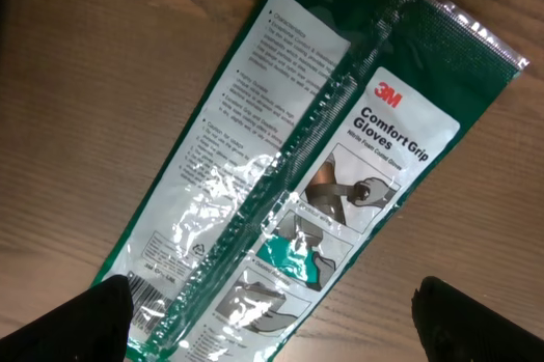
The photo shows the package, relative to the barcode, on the right.
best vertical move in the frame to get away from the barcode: up
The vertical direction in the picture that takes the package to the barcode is down.
